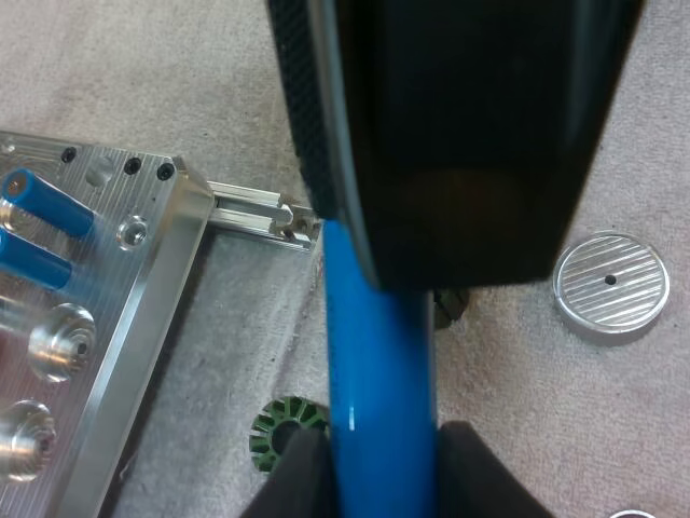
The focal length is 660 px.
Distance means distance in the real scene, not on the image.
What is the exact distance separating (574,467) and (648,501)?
0.107 ft

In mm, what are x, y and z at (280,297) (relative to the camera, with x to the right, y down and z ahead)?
(-44, 15, 368)

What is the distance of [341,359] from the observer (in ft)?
0.297

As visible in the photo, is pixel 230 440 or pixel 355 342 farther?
pixel 230 440

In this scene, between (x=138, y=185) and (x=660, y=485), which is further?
(x=138, y=185)

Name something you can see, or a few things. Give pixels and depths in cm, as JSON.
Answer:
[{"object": "fixture", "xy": [120, 313], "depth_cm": 33.0}]

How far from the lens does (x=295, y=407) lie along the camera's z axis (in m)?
0.306

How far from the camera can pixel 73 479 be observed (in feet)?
1.034

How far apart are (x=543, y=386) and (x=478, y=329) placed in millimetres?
41

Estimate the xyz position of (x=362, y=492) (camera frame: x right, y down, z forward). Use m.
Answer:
(0.001, 0.030, 0.089)

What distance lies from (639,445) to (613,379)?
0.030 meters

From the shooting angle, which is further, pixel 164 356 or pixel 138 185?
pixel 164 356

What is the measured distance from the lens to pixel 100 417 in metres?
0.325

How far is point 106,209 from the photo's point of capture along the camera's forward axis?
35.1cm

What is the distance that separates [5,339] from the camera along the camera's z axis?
0.344m

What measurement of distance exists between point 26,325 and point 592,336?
0.282m

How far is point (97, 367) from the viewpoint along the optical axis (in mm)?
324

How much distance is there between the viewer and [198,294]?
38.3cm
